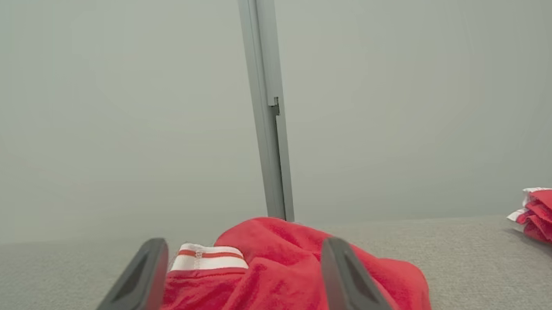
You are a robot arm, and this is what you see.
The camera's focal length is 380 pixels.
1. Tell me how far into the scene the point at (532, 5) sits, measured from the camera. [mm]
Approximately 661 mm.
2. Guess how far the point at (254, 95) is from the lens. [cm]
Approximately 77.2 cm.
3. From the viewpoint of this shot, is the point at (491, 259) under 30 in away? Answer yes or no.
Yes.
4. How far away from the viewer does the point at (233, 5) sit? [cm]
Approximately 73.9 cm.
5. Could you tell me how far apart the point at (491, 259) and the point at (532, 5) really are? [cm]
Approximately 47.9 cm.
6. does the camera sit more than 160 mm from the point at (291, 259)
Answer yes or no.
Yes.
